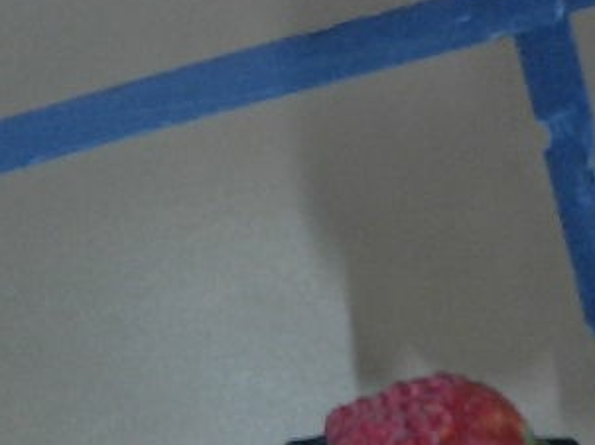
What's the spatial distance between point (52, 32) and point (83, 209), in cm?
3.4 centimeters or so.
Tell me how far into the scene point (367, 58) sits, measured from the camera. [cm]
Close to 16.1 centimeters.
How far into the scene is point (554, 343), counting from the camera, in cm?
Roughly 16.8 centimeters from the viewpoint.
